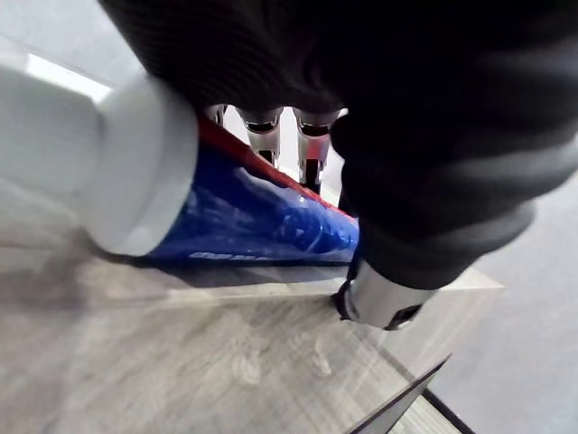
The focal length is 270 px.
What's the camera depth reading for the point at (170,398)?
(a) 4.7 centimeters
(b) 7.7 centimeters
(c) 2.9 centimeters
b
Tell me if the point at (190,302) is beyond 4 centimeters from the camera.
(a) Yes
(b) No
a
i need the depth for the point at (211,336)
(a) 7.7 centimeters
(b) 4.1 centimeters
a
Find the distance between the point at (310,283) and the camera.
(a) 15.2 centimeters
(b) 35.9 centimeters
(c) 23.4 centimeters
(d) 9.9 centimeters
d
